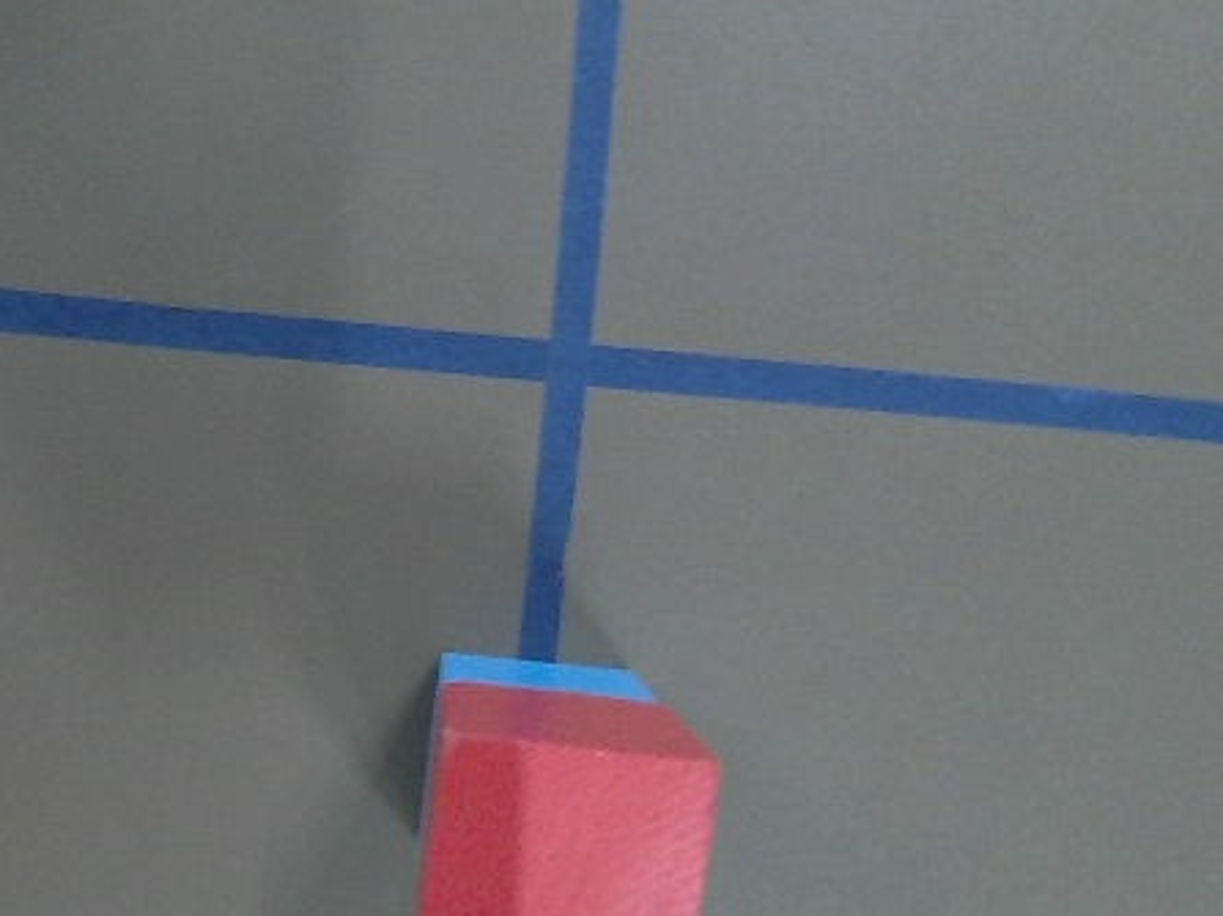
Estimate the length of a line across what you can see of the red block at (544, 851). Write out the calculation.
True span ≈ 4.8 cm
Opposite edges: (426, 840), (705, 868)
Span in pixels = sqrt((705 - 426)^2 + (868 - 840)^2) = 280 px
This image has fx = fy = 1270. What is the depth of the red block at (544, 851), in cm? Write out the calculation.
Distance from the camera = focal length * true span / span in pixels = 1270 * 4.8 / 280 = 21.8 cm
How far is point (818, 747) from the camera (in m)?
0.308
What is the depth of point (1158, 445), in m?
0.301
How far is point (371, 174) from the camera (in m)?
0.282
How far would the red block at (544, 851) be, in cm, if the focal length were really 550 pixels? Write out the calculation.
Distance from the camera = focal length * true span / span in pixels = 550 * 4.8 / 280 = 9.4 cm
